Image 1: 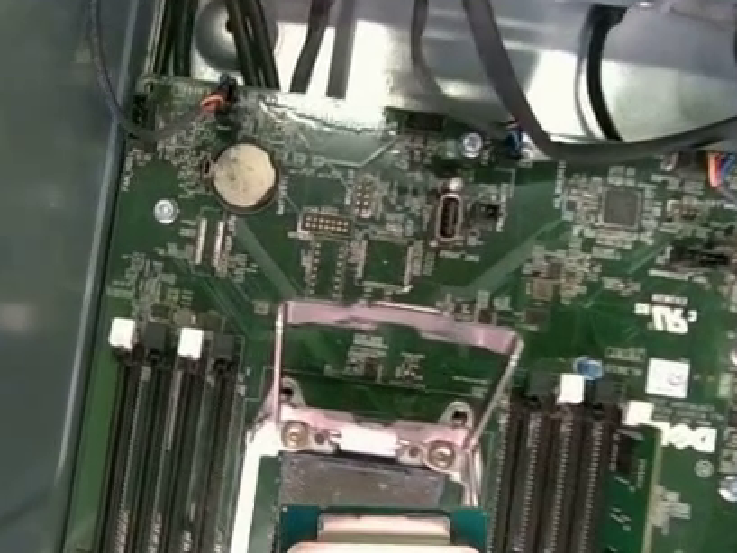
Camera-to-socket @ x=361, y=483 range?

around 22.2 cm

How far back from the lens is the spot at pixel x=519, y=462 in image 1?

around 22.8 cm

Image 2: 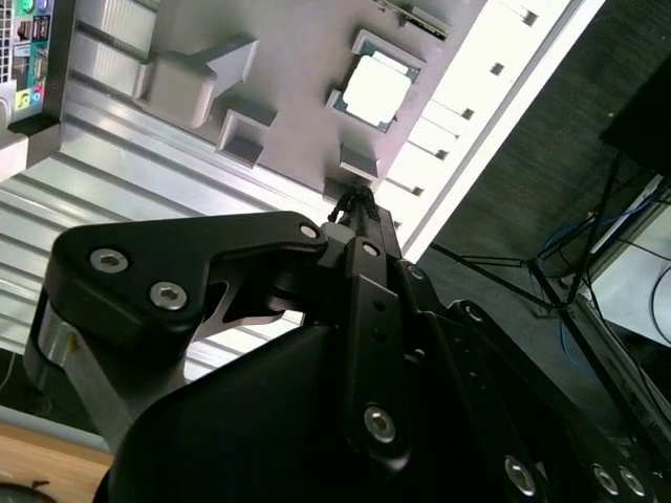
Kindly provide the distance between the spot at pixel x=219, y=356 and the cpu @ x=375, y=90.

around 35.8 cm

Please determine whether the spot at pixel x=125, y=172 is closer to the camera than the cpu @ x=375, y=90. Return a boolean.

false

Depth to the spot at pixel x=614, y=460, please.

around 8.9 cm

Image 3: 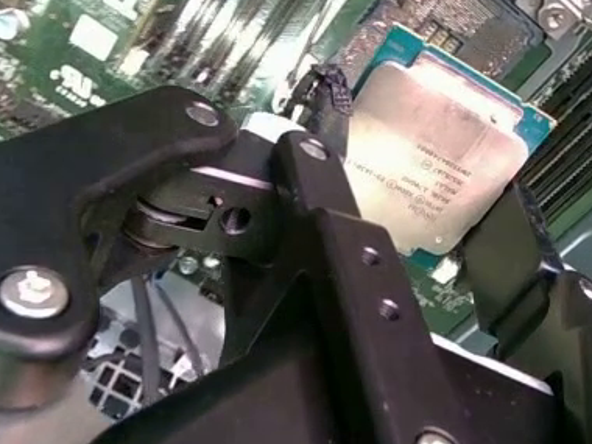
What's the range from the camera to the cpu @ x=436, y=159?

around 14.6 cm

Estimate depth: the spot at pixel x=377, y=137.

around 14.4 cm

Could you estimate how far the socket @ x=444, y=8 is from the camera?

around 19.6 cm

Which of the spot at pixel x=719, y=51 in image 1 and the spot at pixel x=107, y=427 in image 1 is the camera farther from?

the spot at pixel x=719, y=51 in image 1

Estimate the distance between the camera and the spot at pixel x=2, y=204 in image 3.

around 7.6 cm

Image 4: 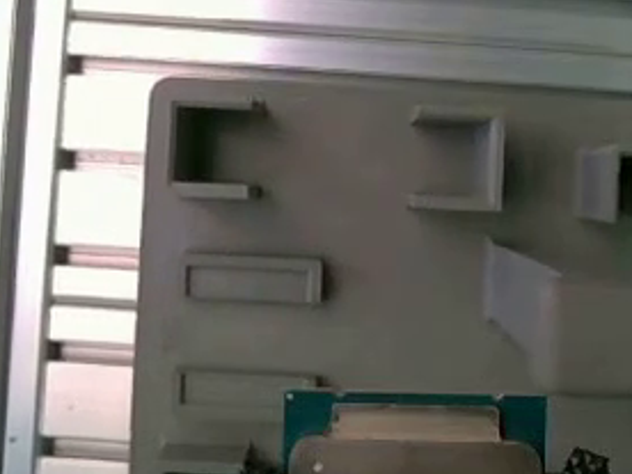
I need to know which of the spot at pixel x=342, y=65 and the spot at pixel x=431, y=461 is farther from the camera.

the spot at pixel x=342, y=65

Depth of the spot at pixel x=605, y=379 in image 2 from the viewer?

around 88.4 cm

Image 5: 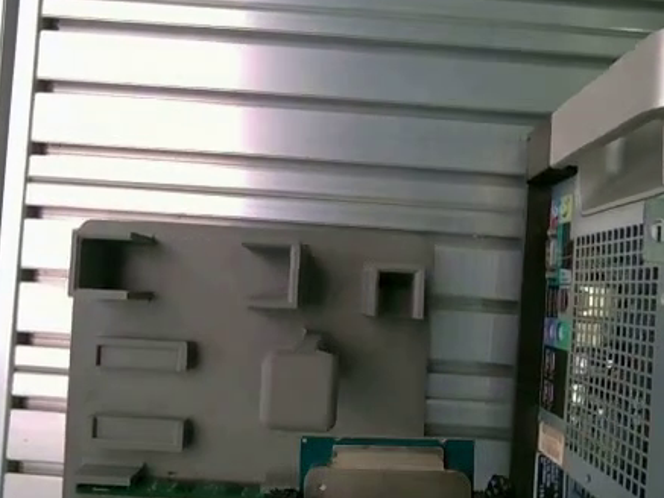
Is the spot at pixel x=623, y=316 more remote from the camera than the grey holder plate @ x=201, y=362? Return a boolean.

false

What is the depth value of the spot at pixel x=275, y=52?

around 38.5 cm

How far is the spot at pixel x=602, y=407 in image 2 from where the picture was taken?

around 176.6 cm

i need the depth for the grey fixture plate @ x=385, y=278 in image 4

around 37.4 cm

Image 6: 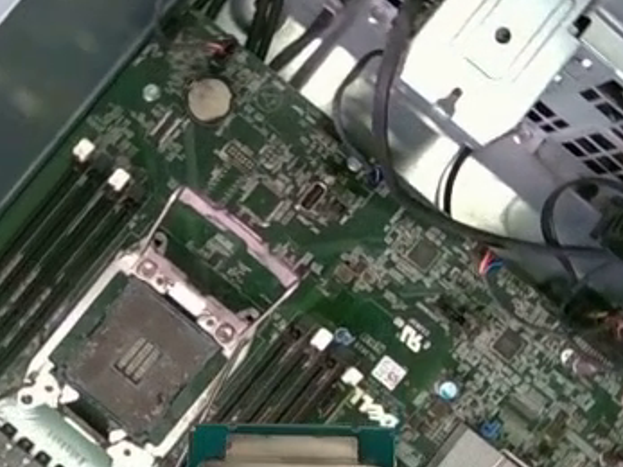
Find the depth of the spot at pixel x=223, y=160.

around 33.3 cm

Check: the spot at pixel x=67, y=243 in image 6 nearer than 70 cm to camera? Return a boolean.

true

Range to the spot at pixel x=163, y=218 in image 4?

around 37.6 cm

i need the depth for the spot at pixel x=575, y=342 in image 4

around 23.4 cm

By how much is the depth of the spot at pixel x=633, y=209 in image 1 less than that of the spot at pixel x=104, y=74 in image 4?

14.3 cm

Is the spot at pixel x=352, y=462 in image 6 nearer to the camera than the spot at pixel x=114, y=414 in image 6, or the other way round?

the spot at pixel x=352, y=462 in image 6

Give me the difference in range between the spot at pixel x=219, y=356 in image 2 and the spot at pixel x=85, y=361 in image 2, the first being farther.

around 43.0 cm

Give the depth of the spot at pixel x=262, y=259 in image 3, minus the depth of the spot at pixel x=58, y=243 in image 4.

-27.2 cm

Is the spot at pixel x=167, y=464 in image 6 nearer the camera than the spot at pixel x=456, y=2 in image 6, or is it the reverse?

the spot at pixel x=456, y=2 in image 6

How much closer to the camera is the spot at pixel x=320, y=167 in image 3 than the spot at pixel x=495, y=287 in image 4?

25.0 cm

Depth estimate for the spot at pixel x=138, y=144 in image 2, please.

around 37.1 cm

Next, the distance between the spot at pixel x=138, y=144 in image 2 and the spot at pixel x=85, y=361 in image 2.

around 34.3 cm

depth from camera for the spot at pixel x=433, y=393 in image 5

around 36.8 cm

